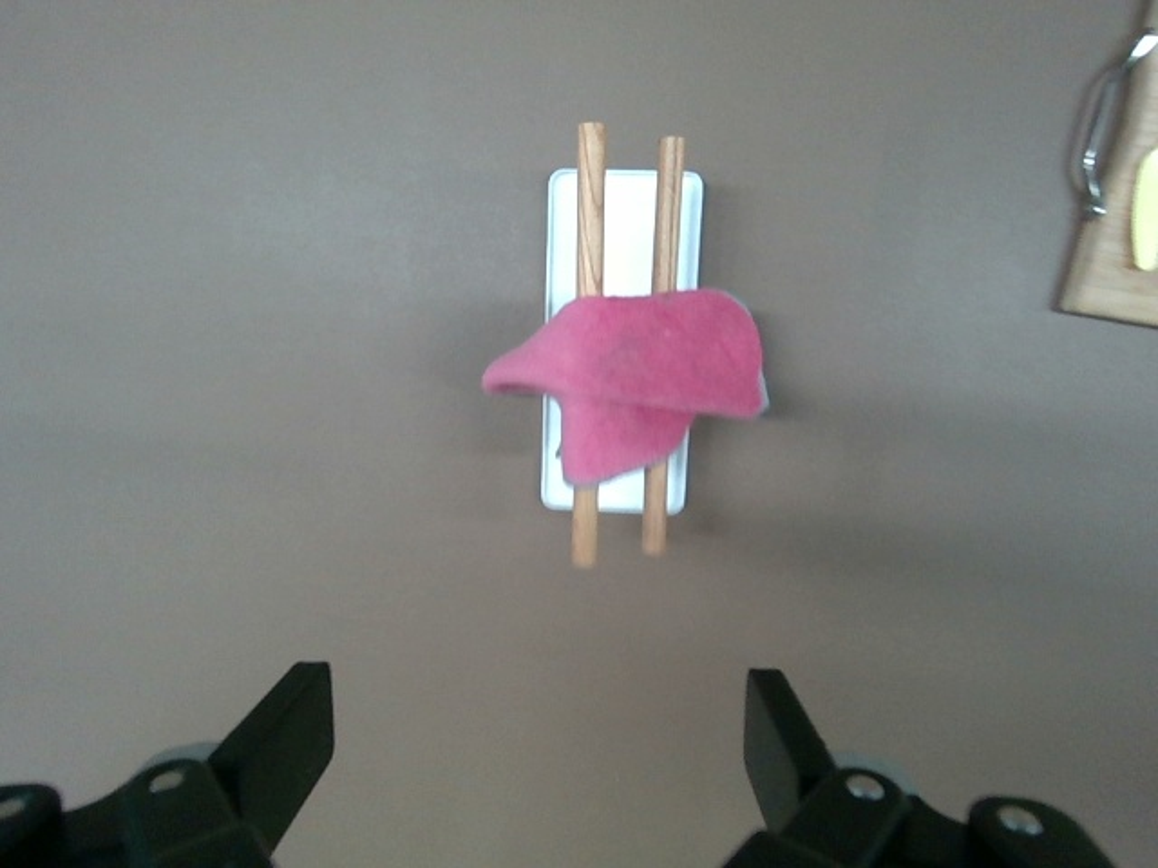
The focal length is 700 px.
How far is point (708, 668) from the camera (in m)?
0.55
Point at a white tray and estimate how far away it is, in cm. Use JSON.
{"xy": [628, 194], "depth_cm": 47.7}
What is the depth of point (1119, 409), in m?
0.50
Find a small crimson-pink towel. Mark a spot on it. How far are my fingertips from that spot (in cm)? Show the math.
Where the fingertips would meet: at (540, 706), depth ≈ 16.4 cm
Small crimson-pink towel: at (641, 362), depth ≈ 38.1 cm
Forward = object depth − fingertip depth = 38.1 − 16.4 = 21.7 cm
Right of the fingertips ≈ 4.1 cm
Down from the fingertips ≈ -10.5 cm
Total distance = √(forward² + right² + down²) = √(21.7² + 4.1² + (-10.5)²) = 24.5 cm
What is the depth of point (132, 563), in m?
0.56
